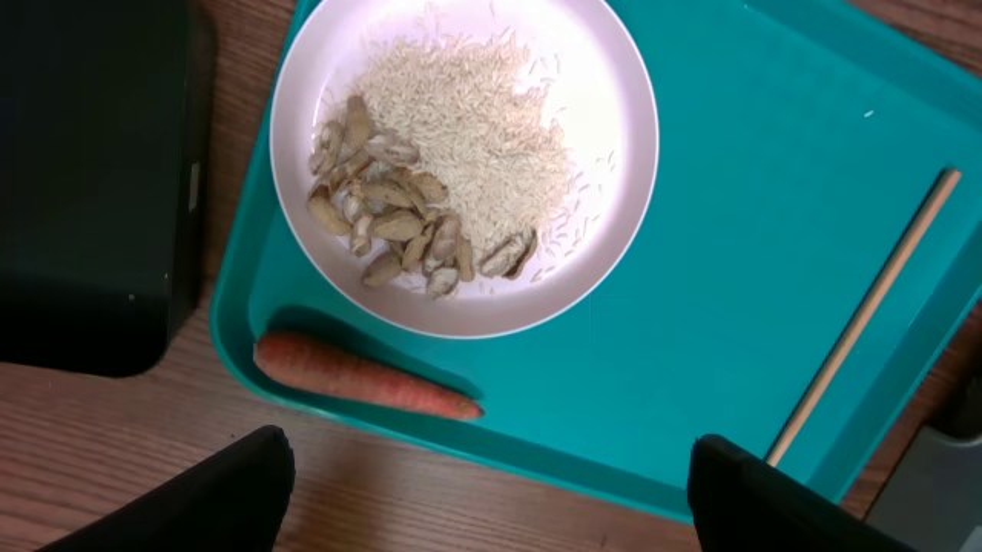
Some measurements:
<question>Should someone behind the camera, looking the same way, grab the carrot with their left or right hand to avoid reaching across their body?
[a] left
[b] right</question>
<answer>[a]</answer>
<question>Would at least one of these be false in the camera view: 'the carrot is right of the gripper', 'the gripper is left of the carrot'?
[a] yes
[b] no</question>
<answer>[a]</answer>
